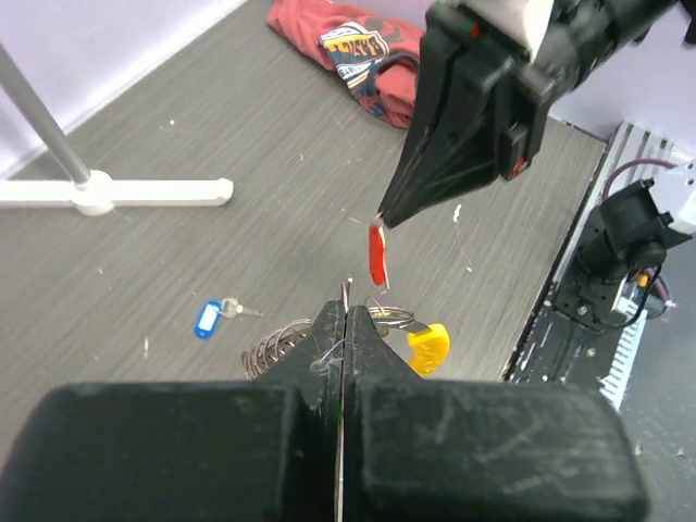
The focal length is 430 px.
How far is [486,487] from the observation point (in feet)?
0.099

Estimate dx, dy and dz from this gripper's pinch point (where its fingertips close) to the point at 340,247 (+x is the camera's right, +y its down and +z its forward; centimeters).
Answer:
(-0.8, -3.8, 42.9)

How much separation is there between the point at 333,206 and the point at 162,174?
0.250 metres

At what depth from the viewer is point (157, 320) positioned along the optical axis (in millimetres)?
513

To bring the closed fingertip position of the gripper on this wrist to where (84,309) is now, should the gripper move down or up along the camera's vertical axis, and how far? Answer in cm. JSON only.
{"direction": "down", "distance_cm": 3.9}

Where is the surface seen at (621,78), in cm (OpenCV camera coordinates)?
(44.3, -29.8, 68.1)

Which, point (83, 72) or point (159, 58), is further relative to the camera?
point (159, 58)

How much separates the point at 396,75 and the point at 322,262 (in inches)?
12.58

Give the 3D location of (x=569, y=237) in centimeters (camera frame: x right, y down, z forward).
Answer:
(32.6, -3.8, 62.4)

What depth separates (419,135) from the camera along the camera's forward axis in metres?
0.248

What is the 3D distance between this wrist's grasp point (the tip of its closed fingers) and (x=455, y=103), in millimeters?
135

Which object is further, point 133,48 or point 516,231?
point 133,48

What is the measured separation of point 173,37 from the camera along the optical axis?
0.726 meters

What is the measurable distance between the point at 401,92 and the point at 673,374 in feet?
1.727

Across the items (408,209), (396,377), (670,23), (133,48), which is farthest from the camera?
(133,48)

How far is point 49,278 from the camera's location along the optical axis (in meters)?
0.525

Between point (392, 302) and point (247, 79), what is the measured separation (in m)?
0.452

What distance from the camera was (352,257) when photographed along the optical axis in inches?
22.57

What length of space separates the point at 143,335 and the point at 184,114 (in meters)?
0.356

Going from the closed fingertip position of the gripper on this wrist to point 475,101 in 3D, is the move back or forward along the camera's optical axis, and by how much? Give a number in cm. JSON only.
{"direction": "forward", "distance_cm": 5.9}

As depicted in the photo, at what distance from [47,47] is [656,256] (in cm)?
80.6

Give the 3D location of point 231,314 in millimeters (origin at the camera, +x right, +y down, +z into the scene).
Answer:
(-144, 63, 522)

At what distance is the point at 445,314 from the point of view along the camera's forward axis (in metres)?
0.546

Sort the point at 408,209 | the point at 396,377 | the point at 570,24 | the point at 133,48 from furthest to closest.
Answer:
the point at 133,48
the point at 408,209
the point at 570,24
the point at 396,377

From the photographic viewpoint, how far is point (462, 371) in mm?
515

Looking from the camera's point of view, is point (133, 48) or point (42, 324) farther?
point (133, 48)

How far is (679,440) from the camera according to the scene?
49.4 centimetres
